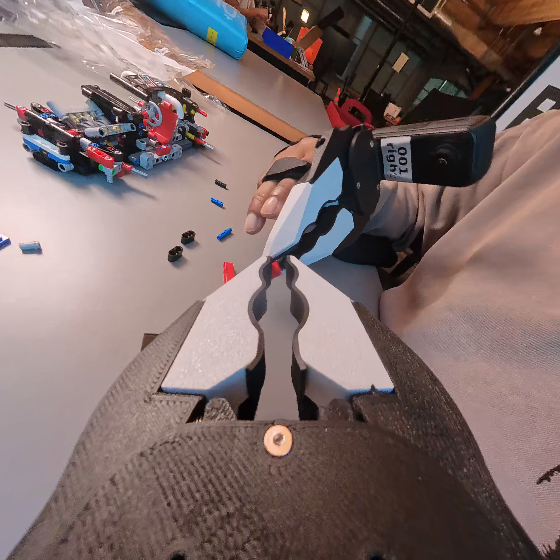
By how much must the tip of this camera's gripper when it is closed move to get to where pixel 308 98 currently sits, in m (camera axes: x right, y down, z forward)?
(0.130, -0.825, 0.936)

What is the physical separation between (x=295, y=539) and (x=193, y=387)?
39mm

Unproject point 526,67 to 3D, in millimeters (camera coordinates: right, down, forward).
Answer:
(4354, -3751, 4153)

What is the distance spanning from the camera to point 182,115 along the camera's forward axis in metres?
0.29

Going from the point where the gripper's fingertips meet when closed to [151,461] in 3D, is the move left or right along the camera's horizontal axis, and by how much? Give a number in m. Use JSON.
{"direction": "left", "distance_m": 0.026}

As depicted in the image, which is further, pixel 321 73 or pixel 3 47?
pixel 321 73

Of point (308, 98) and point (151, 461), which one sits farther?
point (308, 98)

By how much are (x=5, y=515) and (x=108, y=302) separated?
0.10 m

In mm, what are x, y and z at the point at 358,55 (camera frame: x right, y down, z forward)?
(1526, -4368, 4579)

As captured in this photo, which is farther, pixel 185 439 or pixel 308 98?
pixel 308 98

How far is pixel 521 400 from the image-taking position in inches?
6.55

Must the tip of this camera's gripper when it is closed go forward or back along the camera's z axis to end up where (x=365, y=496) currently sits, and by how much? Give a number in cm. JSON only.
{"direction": "back", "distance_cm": 11.0}

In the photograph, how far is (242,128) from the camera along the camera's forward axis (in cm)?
52.0

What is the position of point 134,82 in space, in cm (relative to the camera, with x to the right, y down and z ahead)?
(-15.6, -21.0, 25.0)

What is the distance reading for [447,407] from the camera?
0.198 ft

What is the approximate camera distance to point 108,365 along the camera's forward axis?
0.457ft

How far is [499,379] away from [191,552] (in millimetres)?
232

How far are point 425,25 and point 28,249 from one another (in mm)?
6869

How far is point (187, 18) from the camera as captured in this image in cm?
75.9

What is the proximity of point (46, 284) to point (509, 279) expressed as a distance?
34.8cm

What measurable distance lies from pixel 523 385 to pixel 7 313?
337mm

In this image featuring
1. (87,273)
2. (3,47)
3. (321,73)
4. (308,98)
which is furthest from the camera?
(321,73)

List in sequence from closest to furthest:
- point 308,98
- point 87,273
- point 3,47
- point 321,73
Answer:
1. point 87,273
2. point 3,47
3. point 308,98
4. point 321,73

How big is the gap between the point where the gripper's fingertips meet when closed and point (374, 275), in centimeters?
24.9

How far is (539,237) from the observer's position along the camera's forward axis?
7.74 inches

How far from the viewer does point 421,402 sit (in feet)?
0.20

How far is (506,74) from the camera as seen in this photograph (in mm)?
4384
